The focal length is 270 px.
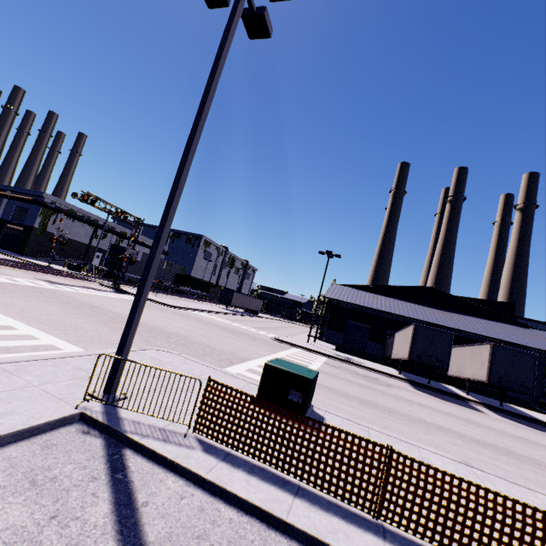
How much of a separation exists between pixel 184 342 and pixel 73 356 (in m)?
6.82

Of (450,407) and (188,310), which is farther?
(188,310)

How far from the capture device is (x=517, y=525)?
16.0 feet

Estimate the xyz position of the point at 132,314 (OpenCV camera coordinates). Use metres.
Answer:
(-2.86, 0.84, 5.57)

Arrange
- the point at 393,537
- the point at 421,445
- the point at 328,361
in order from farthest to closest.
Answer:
1. the point at 328,361
2. the point at 421,445
3. the point at 393,537

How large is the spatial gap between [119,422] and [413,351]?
20201mm

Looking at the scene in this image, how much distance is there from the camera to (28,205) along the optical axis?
46.0m

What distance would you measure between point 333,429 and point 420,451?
4438 millimetres

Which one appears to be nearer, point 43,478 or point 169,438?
point 43,478

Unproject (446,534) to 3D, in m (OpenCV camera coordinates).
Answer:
(2.37, 3.58, 3.73)

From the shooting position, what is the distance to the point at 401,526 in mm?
3996

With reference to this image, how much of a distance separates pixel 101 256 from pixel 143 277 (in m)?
60.2

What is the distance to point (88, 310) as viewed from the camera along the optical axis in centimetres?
1498

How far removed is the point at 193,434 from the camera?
4930 mm

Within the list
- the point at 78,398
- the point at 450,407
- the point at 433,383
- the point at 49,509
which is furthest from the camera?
the point at 433,383

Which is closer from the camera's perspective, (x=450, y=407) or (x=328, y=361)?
(x=450, y=407)

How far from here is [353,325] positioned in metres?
36.5

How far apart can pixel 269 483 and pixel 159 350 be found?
706 cm

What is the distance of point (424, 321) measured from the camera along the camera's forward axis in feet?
93.9

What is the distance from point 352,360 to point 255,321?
2262cm

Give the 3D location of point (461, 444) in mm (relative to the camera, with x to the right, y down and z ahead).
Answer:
(6651, 6021, 9609)

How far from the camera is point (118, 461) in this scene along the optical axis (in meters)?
3.96

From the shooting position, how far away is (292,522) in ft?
11.5
